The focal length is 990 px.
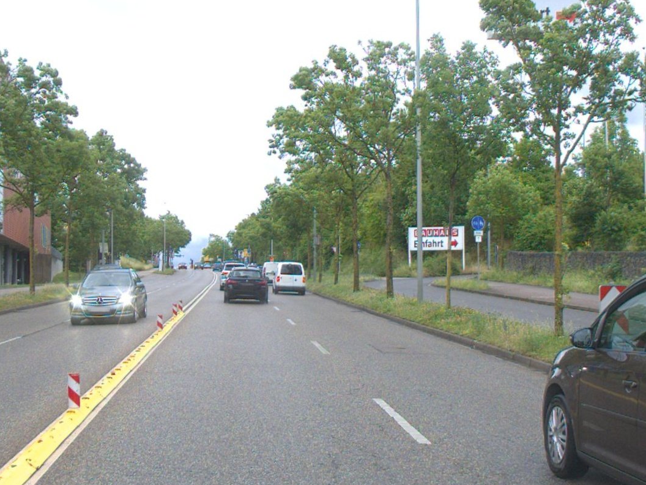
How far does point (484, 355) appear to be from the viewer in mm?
18555

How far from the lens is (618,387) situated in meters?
6.70

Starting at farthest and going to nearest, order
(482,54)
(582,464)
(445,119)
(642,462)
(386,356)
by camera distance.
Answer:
(482,54)
(445,119)
(386,356)
(582,464)
(642,462)

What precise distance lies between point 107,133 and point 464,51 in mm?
41208

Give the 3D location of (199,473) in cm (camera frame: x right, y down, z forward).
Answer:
(-92, 163, 727)

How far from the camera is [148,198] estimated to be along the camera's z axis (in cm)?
6618

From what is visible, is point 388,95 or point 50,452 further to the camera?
point 388,95

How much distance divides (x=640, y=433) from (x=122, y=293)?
21805mm

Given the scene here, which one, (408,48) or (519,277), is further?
(519,277)

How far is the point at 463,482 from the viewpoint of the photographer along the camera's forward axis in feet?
23.5

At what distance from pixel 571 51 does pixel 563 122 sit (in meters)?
1.23

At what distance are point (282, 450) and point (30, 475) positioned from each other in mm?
2267

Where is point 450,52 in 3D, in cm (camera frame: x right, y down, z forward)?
(346, -493, 2727)

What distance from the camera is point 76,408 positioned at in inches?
381

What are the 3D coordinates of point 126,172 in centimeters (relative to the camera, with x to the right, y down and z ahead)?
(-1322, -444, 6569)

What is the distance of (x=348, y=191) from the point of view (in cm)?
5657

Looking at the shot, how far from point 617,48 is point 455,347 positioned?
251 inches

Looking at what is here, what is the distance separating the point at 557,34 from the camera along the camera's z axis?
18166 millimetres

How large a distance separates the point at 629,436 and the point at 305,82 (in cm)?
3069

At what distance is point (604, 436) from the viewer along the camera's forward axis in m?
6.95

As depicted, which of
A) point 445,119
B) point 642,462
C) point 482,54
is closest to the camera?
point 642,462

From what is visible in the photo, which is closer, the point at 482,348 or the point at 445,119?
the point at 482,348

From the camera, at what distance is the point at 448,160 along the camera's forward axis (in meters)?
26.8
